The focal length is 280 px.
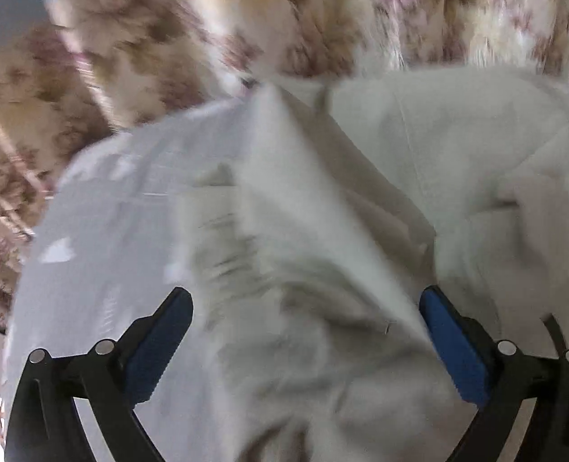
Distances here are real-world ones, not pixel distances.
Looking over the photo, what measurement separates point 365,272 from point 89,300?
0.788 feet

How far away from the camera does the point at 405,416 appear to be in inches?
4.32

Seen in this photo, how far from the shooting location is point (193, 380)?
158 mm

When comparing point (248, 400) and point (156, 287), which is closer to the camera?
point (248, 400)

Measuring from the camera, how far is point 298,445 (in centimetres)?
10.9

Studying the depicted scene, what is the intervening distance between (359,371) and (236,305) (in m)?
0.075

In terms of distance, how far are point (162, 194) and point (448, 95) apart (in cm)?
26.9

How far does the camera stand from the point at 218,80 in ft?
1.136

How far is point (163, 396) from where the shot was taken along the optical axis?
153 millimetres

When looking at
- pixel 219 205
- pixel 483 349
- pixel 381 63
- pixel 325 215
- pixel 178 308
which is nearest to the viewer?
pixel 483 349

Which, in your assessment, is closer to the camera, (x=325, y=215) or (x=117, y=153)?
(x=325, y=215)

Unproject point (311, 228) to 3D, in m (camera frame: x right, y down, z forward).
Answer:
(0.012, -0.001, 0.124)

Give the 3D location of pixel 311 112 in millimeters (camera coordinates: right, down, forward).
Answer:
(16, -72, 158)

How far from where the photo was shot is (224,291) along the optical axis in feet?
0.516

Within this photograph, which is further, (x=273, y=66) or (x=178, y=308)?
(x=273, y=66)

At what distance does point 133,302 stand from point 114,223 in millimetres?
101

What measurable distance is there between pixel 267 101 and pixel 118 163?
0.270 metres

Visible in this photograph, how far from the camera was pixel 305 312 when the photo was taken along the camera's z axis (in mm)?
138

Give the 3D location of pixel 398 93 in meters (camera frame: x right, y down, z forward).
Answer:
(0.079, -0.096, 0.166)

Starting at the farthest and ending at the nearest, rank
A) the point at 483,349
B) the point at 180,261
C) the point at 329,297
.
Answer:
the point at 180,261 → the point at 329,297 → the point at 483,349

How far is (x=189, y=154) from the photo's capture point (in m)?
0.286

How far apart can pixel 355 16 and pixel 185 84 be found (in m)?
0.307

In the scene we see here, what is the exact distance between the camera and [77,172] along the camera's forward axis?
0.341m
